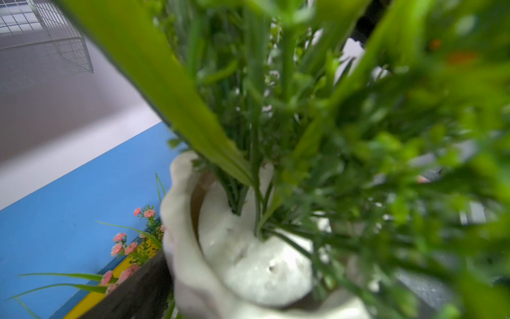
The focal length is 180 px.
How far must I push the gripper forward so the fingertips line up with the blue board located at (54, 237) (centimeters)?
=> 8.5 cm
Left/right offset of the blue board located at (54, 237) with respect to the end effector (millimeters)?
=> Left 239 mm
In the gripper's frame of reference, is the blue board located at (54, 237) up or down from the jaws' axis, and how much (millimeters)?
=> Down 85 mm
